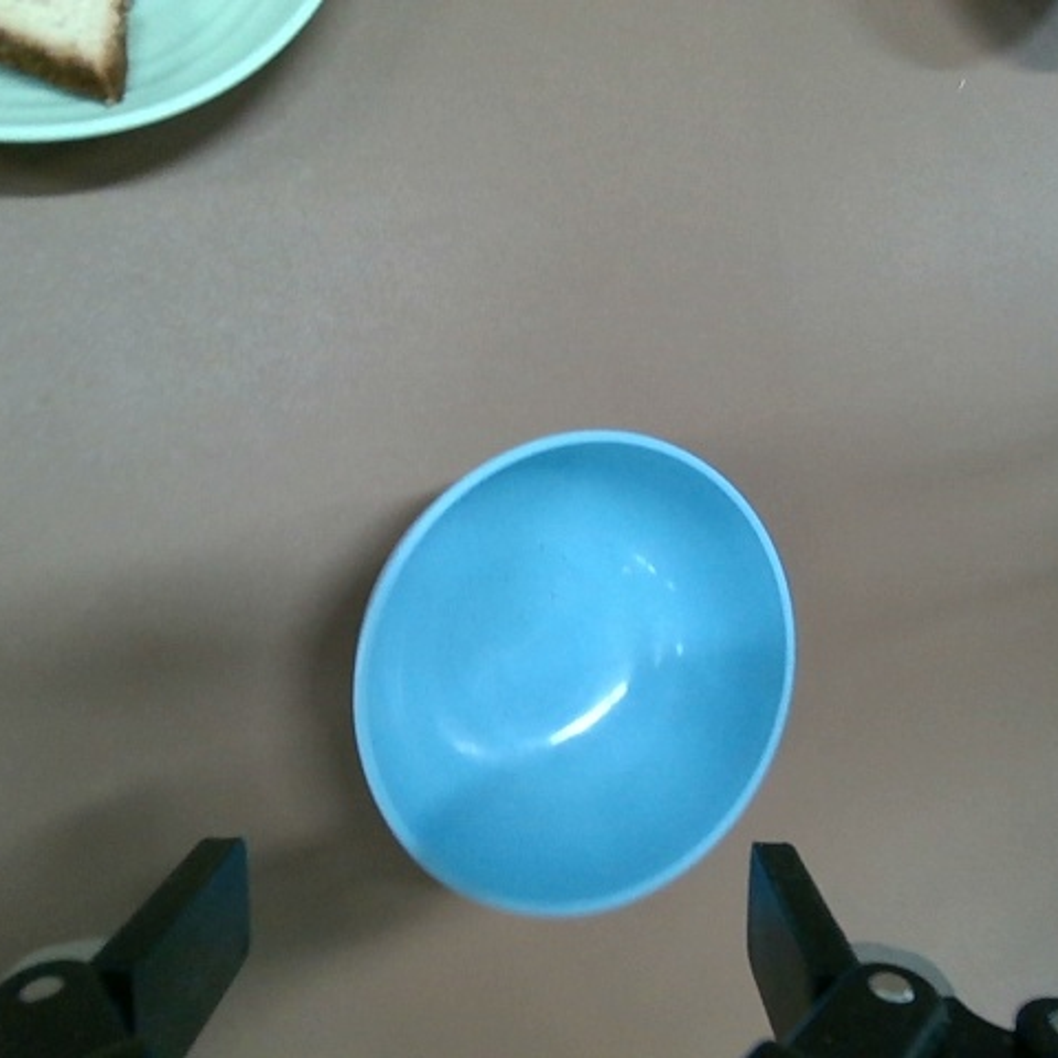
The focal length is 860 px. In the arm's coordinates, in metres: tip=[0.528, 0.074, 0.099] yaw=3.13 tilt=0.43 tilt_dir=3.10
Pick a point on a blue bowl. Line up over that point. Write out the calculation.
Blue bowl: at (576, 677)
Where the gripper would land: (403, 743)
Error right in the image ≈ 0.065 m
Error up in the image ≈ 0.004 m
Image right, in the arm's axes = (cos(yaw), sin(yaw)) = (cos(3.13), sin(3.13)) = (-1.000, 0.012)
Image up, in the arm's axes = (-sin(yaw), cos(yaw)) = (-0.012, -1.000)
Move = error right · image right + error up · image up = 0.065 · (-1.000, 0.012) + 0.004 · (-0.012, -1.000) = (-0.065, -0.003) m
Goal = tip + move = (0.528, 0.074) + (-0.065, -0.003) = (0.463, 0.071) m
Length of the move = √((-0.065)² + (-0.003)²) = 0.065 m
Lined up to begin with (within 0.02 m)? 0.065 ≥ 0.02, so no
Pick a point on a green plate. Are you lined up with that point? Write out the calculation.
Green plate: at (192, 49)
Where the gripper would land: (403, 743)
Error right in the image ≈ -0.042 m
Error up in the image ≈ 0.187 m
Image right, in the arm's axes = (cos(yaw), sin(yaw)) = (cos(3.13), sin(3.13)) = (-1.000, 0.012)
Image up, in the arm's axes = (-sin(yaw), cos(yaw)) = (-0.012, -1.000)
Move = error right · image right + error up · image up = -0.042 · (-1.000, 0.012) + 0.187 · (-0.012, -1.000) = (0.040, -0.188) m
Goal = tip + move = (0.528, 0.074) + (0.040, -0.188) = (0.568, -0.114) m
Length of the move = √(0.040² + (-0.188)²) = 0.192 m
Lined up (within 0.02 m)? 0.192 ≥ 0.02, so no
